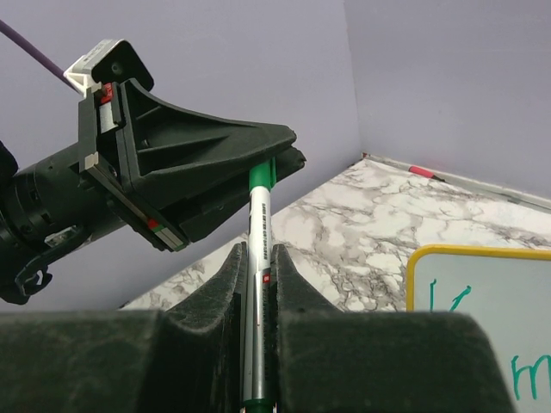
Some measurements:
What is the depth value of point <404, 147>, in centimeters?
77.4 cm
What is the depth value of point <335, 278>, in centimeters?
53.3 cm
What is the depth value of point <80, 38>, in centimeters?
46.5 cm
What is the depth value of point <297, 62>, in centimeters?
68.5 cm
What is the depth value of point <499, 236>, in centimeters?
52.4 cm
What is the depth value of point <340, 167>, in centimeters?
85.8 cm
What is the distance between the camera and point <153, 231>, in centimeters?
18.0 cm
